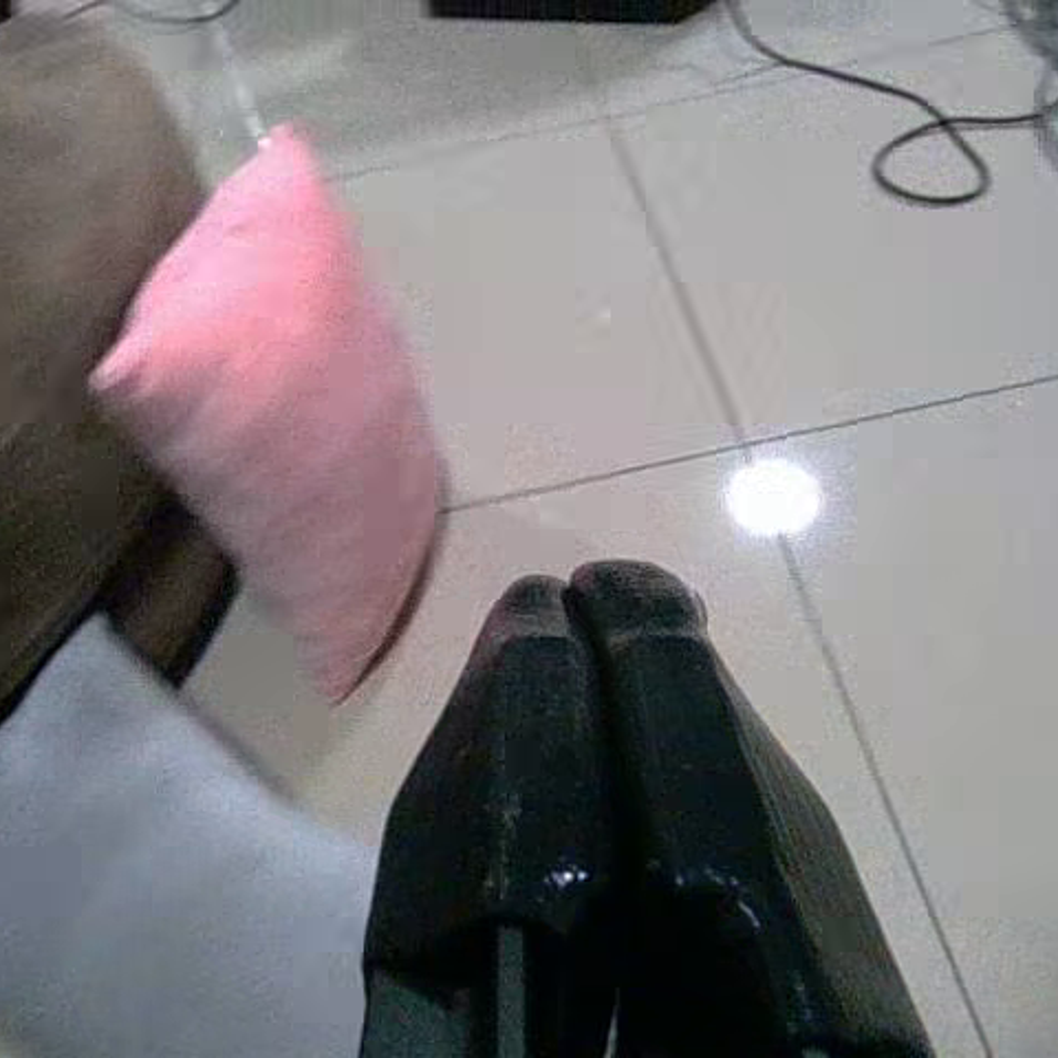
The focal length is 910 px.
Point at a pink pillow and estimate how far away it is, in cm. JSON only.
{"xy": [256, 373], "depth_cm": 56.0}
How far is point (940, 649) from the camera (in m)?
0.74
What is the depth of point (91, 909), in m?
0.54
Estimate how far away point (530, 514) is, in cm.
86.1
